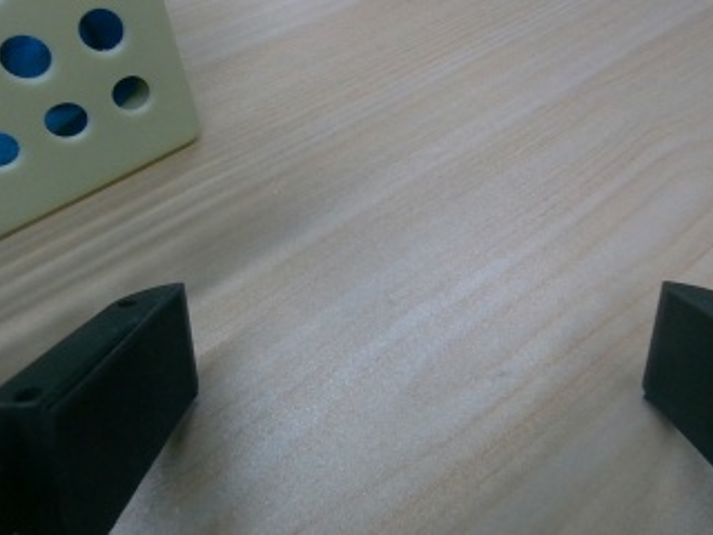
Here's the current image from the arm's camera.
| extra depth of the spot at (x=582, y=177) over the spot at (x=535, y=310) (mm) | 21 |
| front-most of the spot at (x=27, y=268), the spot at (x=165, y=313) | spot at (x=165, y=313) |
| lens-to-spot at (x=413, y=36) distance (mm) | 164 |
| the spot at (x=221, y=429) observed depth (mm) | 94 |
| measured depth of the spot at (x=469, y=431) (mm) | 92 |
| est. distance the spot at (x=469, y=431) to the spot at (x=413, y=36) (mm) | 132 |
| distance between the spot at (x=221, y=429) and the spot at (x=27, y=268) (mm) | 63 |
